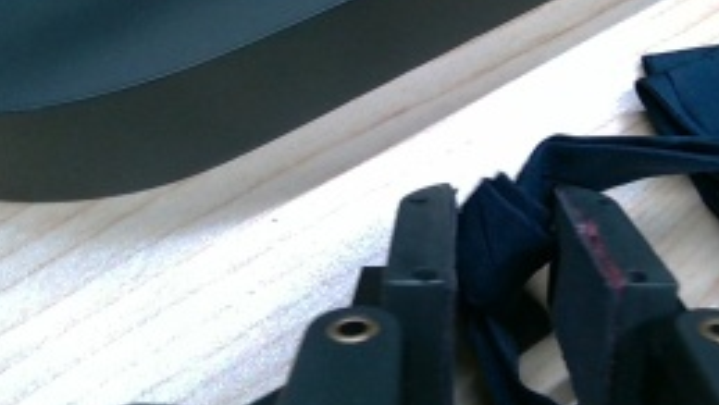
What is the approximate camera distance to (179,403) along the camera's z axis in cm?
10.6

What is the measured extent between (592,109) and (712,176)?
34 millimetres

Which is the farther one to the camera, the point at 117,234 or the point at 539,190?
the point at 117,234

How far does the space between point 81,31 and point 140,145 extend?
48 millimetres

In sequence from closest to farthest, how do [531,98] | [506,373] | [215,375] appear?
[506,373]
[215,375]
[531,98]

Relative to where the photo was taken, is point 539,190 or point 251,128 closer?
point 539,190

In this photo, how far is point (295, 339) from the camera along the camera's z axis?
0.359 feet

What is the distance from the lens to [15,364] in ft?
0.368

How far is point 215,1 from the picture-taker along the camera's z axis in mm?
146

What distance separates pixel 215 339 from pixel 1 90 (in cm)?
7.6

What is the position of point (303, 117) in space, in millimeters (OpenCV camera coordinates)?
(-11, -18, 127)

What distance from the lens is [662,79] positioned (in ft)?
0.361

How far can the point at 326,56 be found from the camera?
0.114 metres

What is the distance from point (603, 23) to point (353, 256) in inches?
3.24

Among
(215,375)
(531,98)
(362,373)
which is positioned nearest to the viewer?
(362,373)

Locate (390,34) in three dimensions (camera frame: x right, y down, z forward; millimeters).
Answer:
(6, -33, 119)

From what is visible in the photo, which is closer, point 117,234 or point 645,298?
point 645,298

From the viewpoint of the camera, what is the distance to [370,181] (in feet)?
0.402

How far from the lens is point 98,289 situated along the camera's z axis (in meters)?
0.117

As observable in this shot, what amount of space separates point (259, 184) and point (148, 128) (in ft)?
0.078

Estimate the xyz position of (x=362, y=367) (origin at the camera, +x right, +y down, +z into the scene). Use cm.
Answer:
(0.0, 1.7, 6.3)

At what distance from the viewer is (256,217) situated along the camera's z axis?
12.1 cm

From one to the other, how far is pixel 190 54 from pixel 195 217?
40 millimetres
